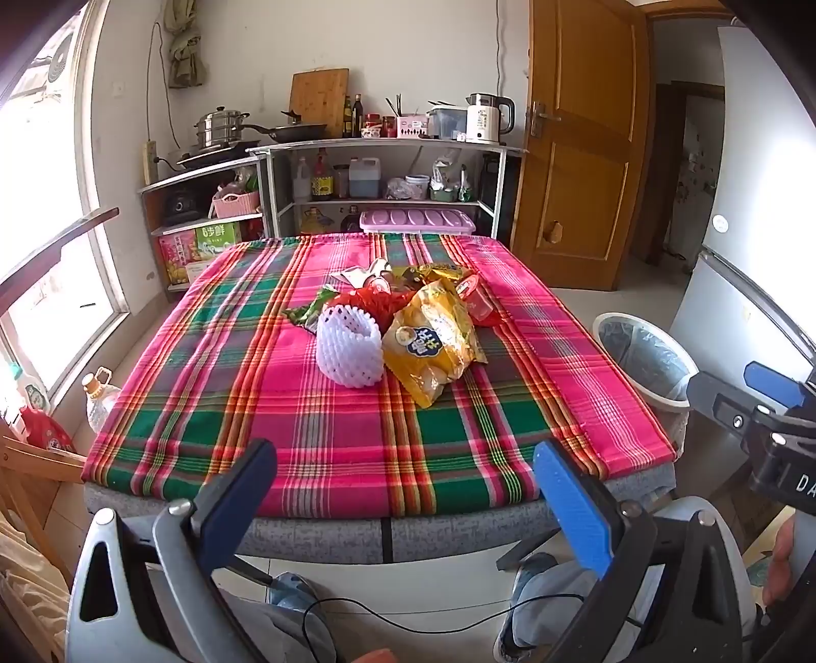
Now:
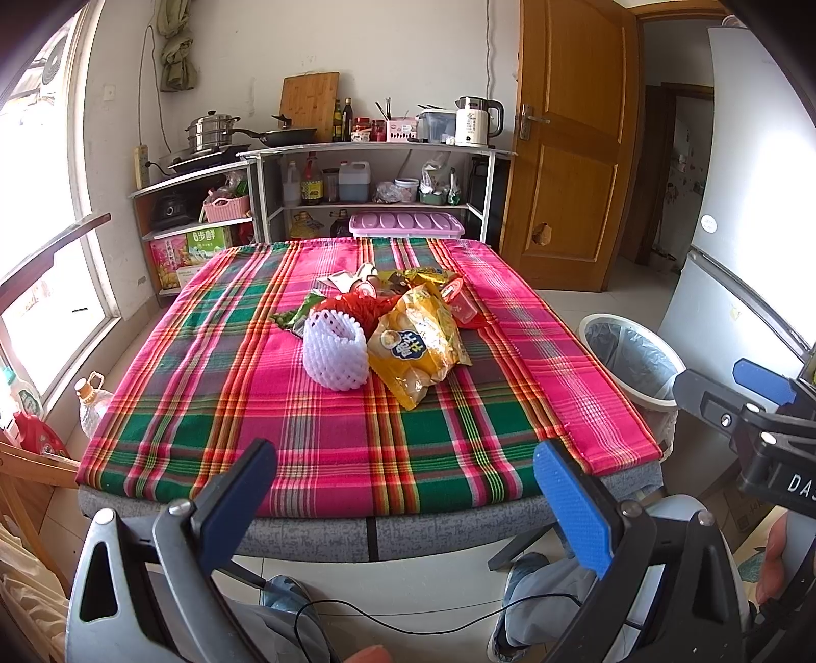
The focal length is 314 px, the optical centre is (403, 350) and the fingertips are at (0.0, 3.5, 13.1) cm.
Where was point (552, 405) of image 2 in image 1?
[568, 404]
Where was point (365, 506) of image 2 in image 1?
[381, 506]
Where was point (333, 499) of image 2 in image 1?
[348, 498]
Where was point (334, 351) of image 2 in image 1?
[348, 347]
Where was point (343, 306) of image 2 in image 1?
[358, 302]
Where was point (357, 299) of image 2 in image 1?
[371, 295]
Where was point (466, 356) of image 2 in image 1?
[482, 353]
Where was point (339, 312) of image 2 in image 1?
[354, 307]
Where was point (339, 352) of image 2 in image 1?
[354, 348]
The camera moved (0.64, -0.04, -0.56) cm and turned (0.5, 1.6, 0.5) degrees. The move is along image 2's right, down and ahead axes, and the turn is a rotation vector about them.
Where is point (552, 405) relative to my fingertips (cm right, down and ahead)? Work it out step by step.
In image 1: (568, 404)
Lens distortion: too large to triangulate
Estimated depth ≈ 27.8 cm
Right of the camera ≈ 14.5 cm
Down from the camera ≈ 5.3 cm
From the fingertips = (right, down, depth) - fingertips = (14.5, 5.3, 27.8) - (0.0, 3.5, 13.1) = (14.5, 1.8, 14.7) cm
Would closing now pinch that exact spot? no
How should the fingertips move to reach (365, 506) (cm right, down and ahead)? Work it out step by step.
In image 1: (381, 506)
Lens distortion: small
Without the rotation = (381, 506) rotated by (-0.5, -1.6, -0.5) degrees = (373, 510)
Parallax in x = 373 - 365 = 8 px, too small to triangulate
Estimated depth ≈ 19.0 cm
Right of the camera ≈ -2.5 cm
Down from the camera ≈ 10.4 cm
From the fingertips = (right, down, depth) - fingertips = (-2.5, 10.4, 19.0) - (0.0, 3.5, 13.1) = (-2.5, 6.9, 5.9) cm
Would closing now pinch that exact spot? no
